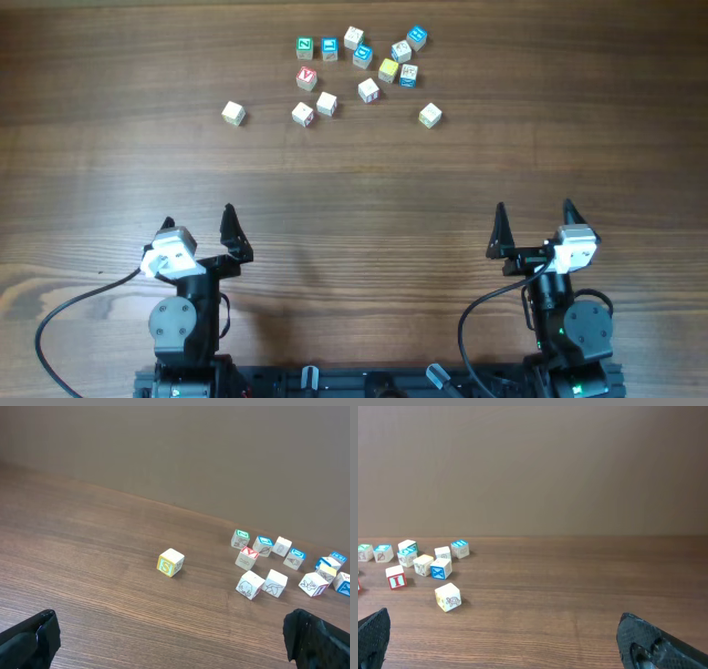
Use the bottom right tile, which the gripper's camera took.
Not the length, the width: how wide is the cream cube seen at <447, 598>? Answer: Roughly 0.04 m
what depth is the cream cube seen at <447, 598> at Answer: Roughly 0.37 m
